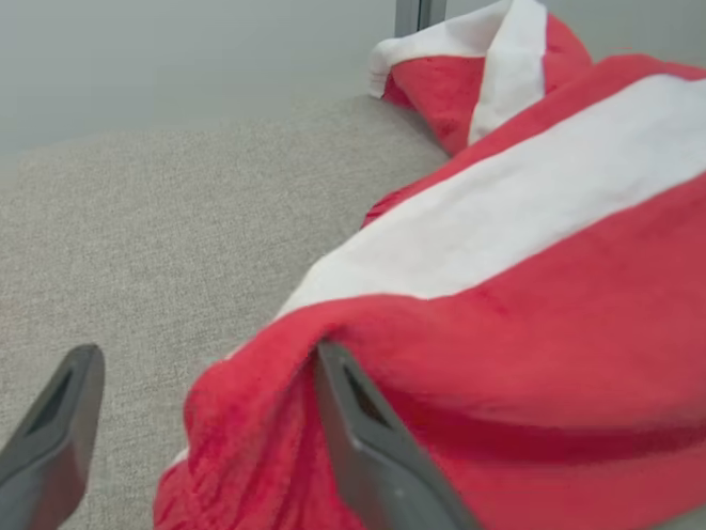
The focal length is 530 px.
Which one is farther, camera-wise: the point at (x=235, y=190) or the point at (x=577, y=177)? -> the point at (x=235, y=190)
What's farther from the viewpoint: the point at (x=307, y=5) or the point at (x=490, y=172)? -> the point at (x=307, y=5)
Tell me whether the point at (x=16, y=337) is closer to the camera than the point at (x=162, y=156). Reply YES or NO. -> YES
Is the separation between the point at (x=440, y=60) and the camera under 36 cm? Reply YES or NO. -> YES
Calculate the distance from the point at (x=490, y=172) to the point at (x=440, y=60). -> 14.7 cm
